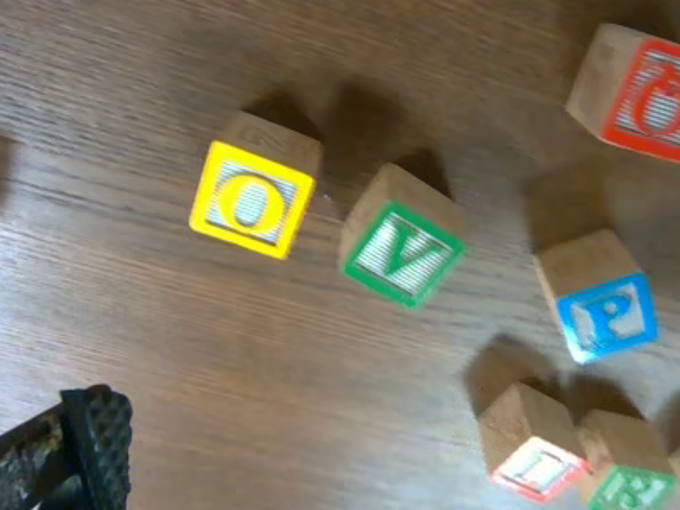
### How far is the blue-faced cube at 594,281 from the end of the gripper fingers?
Distance is 4in.

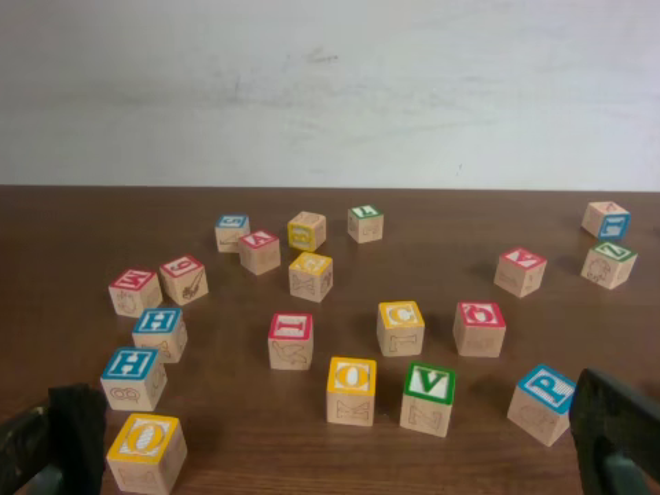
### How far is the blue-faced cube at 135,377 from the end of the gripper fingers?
Distance is 9in.

